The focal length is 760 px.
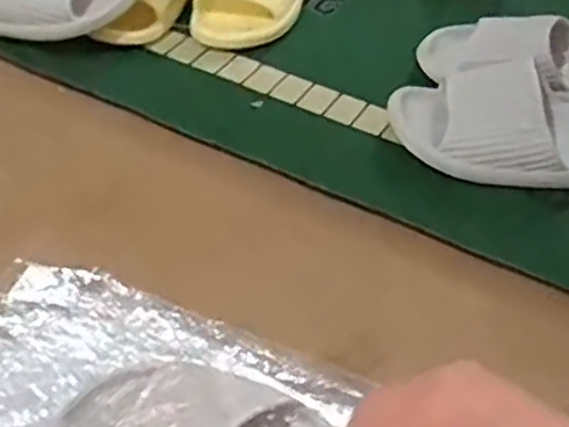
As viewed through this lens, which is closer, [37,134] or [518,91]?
[518,91]

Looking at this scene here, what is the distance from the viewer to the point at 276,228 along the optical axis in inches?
27.78

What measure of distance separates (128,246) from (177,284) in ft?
0.184

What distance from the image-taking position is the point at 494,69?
0.678 meters

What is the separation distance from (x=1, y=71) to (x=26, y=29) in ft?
0.155

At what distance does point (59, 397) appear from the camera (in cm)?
56.2

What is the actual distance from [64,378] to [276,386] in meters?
0.147

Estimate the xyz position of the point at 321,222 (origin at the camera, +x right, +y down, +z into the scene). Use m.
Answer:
(0.035, 0.007, 0.688)

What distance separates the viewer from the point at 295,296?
0.710 metres

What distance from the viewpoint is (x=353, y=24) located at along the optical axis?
2.867 ft

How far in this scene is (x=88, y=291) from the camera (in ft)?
2.013

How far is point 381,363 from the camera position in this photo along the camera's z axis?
603 mm

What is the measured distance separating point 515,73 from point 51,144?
0.425 m

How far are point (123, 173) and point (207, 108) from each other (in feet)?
0.335

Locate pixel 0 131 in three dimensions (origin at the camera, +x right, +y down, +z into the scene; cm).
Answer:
(-25.4, -7.7, 74.6)

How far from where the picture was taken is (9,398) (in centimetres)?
56.5

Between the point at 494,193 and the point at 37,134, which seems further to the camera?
the point at 37,134

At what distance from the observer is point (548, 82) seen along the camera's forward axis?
68.1 cm

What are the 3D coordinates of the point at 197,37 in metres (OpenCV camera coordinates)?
(-0.087, -0.185, 0.811)

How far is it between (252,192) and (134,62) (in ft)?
0.662
